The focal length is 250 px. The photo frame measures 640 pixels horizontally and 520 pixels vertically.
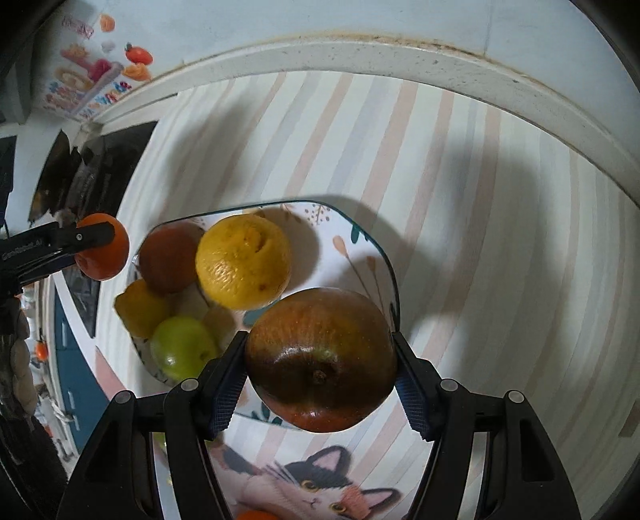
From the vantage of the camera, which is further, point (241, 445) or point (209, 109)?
point (209, 109)

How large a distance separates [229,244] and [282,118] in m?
0.156

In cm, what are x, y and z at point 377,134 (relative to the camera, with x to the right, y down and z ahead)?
(4.9, -11.3, 17.6)

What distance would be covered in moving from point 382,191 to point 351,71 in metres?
0.144

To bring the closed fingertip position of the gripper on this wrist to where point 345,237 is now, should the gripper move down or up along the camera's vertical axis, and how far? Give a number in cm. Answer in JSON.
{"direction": "up", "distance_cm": 5.8}

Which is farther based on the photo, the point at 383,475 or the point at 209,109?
the point at 209,109

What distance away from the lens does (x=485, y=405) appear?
0.062 m

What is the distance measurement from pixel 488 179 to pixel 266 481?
0.337 meters

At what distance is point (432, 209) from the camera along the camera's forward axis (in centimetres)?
15.9

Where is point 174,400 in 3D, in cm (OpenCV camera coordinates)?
(-4.6, 4.1, 6.2)

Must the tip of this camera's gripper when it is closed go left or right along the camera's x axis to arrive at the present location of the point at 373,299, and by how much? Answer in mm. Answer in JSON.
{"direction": "right", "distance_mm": 33}

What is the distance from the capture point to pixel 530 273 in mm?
131

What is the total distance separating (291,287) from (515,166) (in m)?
0.207

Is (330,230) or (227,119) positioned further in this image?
(227,119)

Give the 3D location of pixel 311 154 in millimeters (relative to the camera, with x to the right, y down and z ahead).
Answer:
(-6, -100, 193)

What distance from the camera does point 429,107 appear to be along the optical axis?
0.164 meters

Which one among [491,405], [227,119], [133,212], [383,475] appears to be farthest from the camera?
[133,212]

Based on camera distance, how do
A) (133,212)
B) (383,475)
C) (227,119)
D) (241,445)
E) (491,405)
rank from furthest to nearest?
(133,212) → (227,119) → (241,445) → (383,475) → (491,405)

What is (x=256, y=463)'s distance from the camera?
18.3cm

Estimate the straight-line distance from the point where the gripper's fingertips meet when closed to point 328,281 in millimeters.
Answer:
50

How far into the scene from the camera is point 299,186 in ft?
0.632

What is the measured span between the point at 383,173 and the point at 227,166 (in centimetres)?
15.2

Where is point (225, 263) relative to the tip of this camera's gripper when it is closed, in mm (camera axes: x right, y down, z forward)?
(-52, -41, 0)

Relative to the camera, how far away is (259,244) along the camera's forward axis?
0.436 feet

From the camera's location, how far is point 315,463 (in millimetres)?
166

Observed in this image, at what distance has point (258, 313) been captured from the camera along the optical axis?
18.5cm

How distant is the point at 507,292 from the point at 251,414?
0.675 ft
